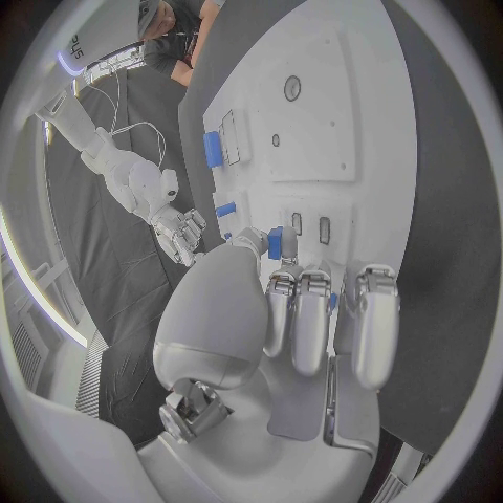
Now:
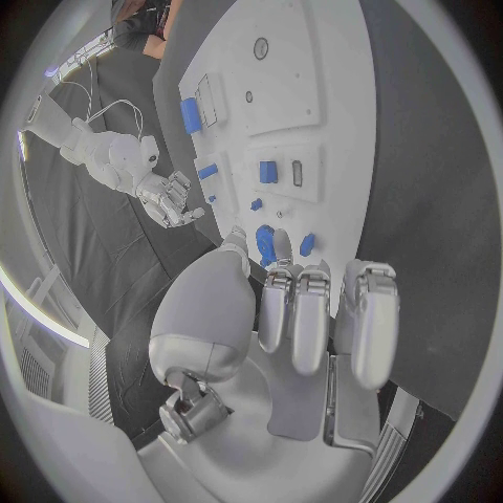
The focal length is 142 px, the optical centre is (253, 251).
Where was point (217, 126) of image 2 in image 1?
[239, 165]
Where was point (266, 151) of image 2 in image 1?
[291, 201]
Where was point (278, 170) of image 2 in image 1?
[302, 223]
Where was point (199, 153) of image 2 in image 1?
[219, 189]
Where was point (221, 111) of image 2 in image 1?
[245, 150]
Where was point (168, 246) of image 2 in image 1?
[178, 269]
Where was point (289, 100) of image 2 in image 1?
[322, 150]
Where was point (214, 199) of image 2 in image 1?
[230, 238]
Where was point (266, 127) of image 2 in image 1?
[293, 176]
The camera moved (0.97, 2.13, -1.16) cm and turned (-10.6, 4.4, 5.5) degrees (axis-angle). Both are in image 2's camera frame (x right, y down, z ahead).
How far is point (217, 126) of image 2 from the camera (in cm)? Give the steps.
Match in image 1: (239, 165)
Lens distortion: too large to triangulate
Depth by eye ≈ 20.9 cm
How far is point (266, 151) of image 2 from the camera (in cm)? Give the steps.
Match in image 1: (291, 201)
Lens distortion: too large to triangulate
Depth by eye ≈ 15.8 cm
